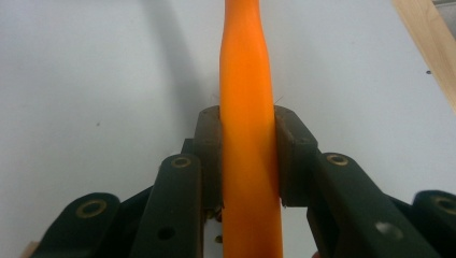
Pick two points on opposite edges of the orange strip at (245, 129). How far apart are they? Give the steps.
Actual size ≈ 2.0 cm
Endpoints: (222, 130), (273, 128)
Size in the image = √((273 − 222)² + (130 − 128)²) = 51 px
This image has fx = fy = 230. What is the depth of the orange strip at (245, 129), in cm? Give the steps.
Distance = focal length × actual size ÷ size in the image = 230 × 2.0 ÷ 51 = 9.0 cm
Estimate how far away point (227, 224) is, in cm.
8.8
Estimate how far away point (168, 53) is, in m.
0.164
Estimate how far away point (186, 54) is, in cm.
16.7
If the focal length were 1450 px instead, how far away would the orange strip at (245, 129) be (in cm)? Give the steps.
Distance = focal length × actual size ÷ size in the image = 1450 × 2.0 ÷ 51 = 56.9 cm
